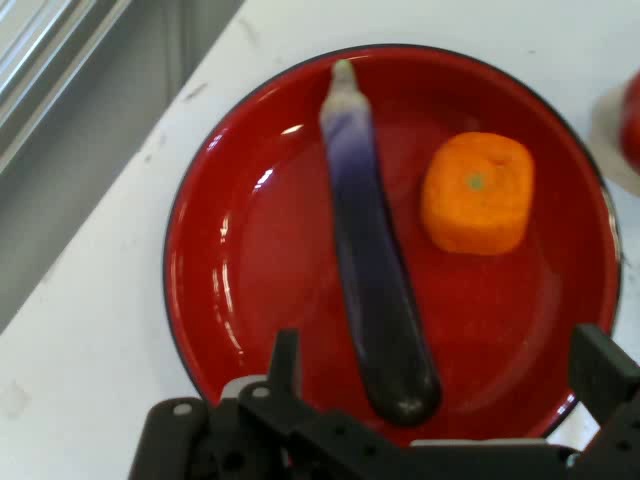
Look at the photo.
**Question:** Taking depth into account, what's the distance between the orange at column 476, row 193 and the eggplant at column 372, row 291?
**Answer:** ~73 mm

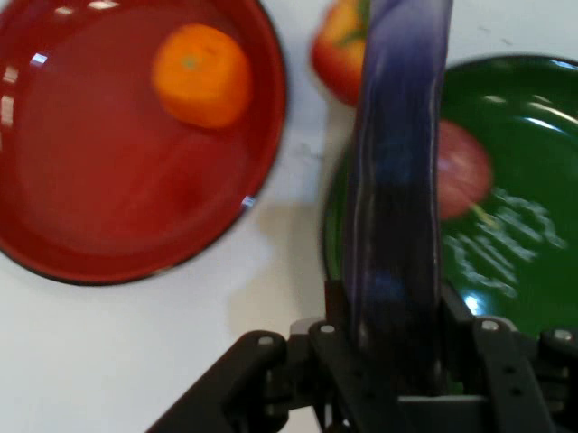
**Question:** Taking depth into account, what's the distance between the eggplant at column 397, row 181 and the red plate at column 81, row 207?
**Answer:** ~301 mm

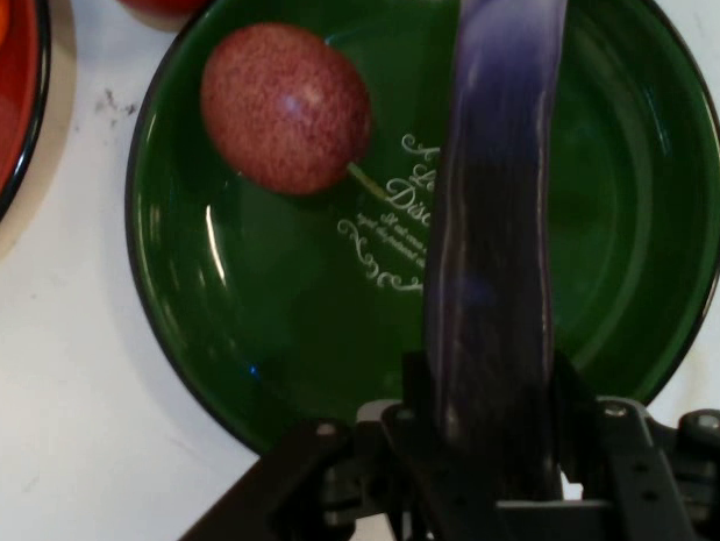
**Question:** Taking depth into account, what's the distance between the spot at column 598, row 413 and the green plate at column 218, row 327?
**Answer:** ~197 mm

